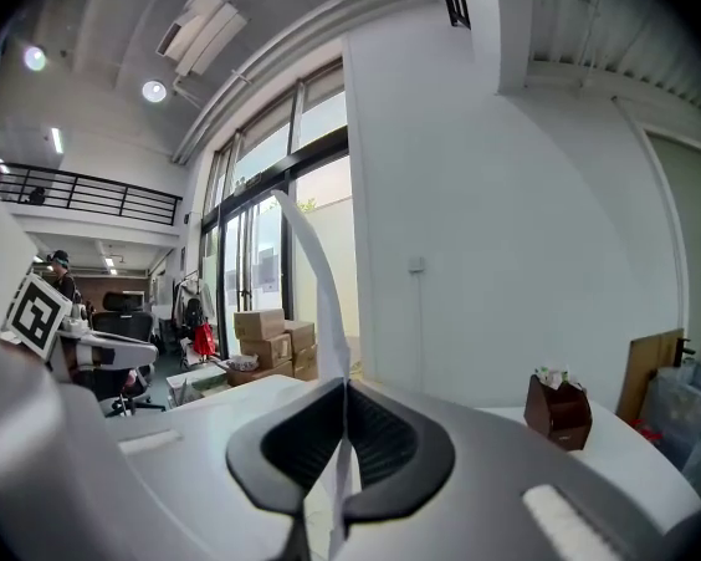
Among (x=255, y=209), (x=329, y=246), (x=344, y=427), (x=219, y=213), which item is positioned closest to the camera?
(x=344, y=427)

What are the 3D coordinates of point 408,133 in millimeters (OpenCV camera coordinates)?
(389, -989, 1063)

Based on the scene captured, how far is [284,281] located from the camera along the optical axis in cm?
187.3

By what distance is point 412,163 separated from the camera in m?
1.050

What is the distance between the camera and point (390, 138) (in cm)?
112.1

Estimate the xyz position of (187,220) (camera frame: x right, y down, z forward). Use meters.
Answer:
(-3.316, -1.249, 3.029)

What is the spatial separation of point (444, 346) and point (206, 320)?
288.7cm

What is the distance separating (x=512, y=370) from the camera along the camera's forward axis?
73.0 centimetres

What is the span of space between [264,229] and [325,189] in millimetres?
942

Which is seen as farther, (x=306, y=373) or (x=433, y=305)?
(x=306, y=373)

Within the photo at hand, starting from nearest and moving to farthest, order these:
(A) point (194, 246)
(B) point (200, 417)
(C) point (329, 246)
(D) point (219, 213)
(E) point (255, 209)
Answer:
1. (B) point (200, 417)
2. (C) point (329, 246)
3. (E) point (255, 209)
4. (D) point (219, 213)
5. (A) point (194, 246)

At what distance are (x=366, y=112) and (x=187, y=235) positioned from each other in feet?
12.485

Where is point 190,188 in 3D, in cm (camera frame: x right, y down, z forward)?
(-348.5, -205.8, 315.9)

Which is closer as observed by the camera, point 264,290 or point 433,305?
point 433,305

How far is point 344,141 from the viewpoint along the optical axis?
1552 mm

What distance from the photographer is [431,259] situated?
0.981 metres

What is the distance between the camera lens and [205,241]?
314.3 centimetres

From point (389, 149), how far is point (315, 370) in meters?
1.692

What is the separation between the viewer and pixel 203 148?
10.183 feet

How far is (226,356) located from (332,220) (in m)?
2.585

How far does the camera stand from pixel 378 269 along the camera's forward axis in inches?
44.33

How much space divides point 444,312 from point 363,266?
537mm
